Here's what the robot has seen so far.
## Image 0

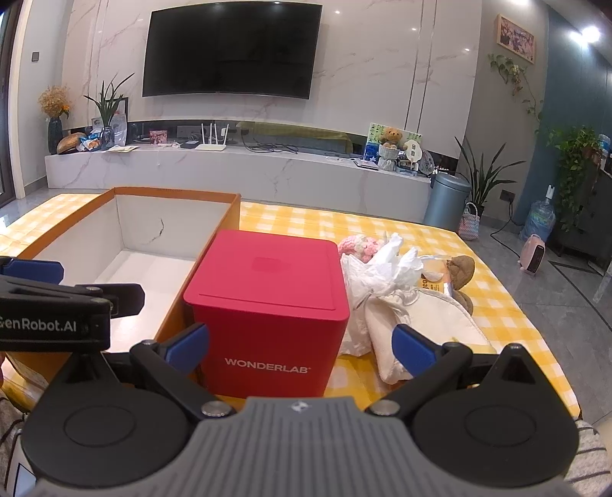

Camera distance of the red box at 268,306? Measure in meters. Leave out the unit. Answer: 0.19
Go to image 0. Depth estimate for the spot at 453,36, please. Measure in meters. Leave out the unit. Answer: 1.37
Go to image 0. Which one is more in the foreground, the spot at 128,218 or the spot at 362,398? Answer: spot at 362,398
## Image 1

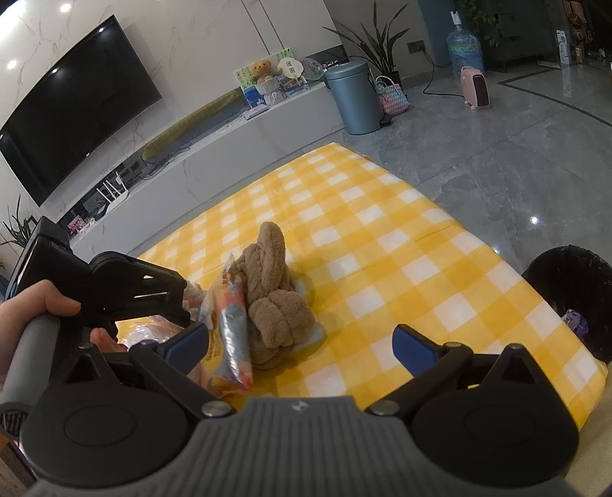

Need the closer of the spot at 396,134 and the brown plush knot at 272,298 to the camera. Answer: brown plush knot at 272,298
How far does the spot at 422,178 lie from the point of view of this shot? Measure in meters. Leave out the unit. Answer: 1.00
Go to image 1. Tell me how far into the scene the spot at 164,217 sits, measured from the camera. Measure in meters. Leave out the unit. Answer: 1.62
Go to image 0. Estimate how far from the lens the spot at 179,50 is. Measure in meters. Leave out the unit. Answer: 1.43
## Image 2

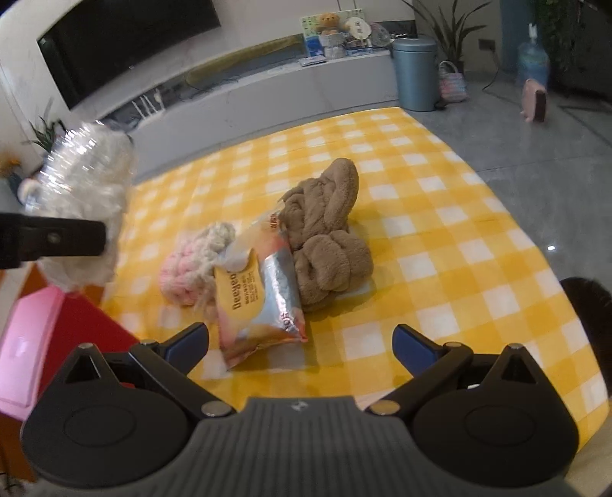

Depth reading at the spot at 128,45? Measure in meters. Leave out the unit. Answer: 1.10
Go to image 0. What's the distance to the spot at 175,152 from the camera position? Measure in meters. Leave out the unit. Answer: 1.67
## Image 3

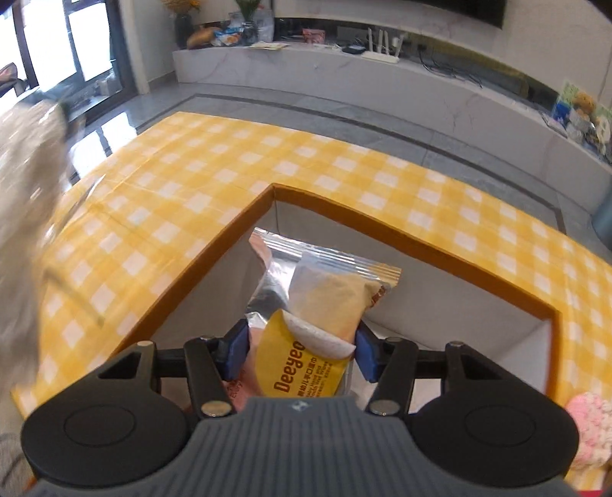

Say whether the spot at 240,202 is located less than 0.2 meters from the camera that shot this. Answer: no
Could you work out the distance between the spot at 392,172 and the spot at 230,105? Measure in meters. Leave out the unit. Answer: 1.51
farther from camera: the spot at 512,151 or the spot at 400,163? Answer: spot at 512,151
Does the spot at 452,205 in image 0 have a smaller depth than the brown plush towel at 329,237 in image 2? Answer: no
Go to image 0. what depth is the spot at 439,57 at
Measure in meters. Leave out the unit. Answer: 1.48
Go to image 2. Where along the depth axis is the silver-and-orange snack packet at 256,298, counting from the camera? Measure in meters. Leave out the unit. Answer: 0.20
